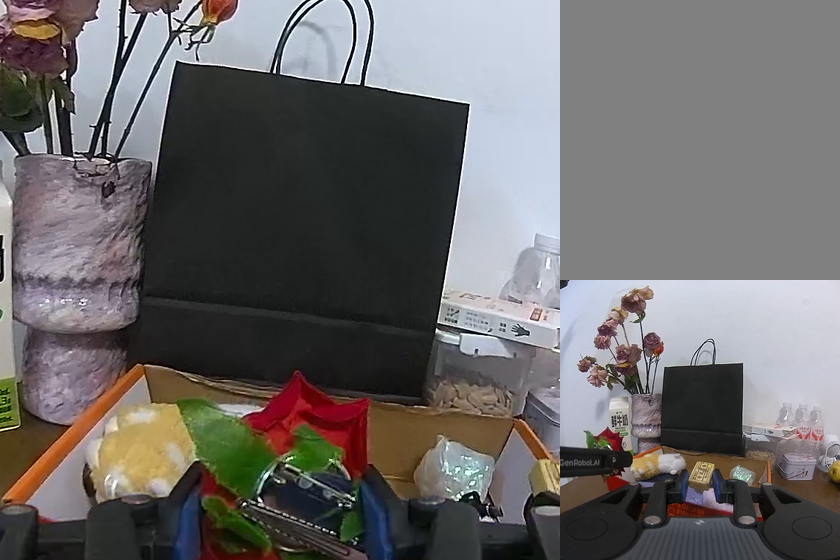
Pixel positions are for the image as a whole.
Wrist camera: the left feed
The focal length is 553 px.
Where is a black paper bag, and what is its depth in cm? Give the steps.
Location: (303, 233)
Edge pixels: (148, 211), (449, 254)
Span in the image = √((449 - 148)² + (254 - 211)²) = 304 px
True span ≈ 25.4 cm
Distance = focal length · true span / span in the image = 553 · 25.4 / 304 = 46.2 cm
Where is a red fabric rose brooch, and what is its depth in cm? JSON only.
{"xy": [307, 421], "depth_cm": 13.6}
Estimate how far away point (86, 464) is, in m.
0.330
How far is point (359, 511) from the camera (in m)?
0.121
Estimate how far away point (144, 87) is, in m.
0.489
